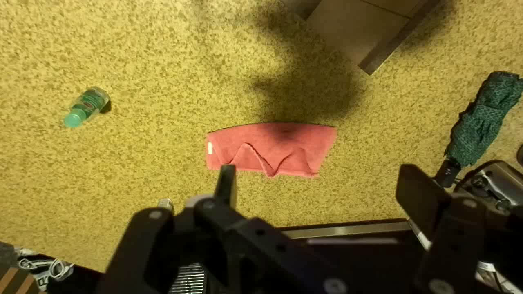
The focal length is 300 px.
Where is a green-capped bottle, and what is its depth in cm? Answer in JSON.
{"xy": [91, 101], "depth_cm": 53.0}
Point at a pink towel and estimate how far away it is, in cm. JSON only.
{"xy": [271, 148], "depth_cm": 65.2}
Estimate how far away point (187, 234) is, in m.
0.110
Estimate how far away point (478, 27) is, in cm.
55.1
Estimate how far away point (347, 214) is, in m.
0.785
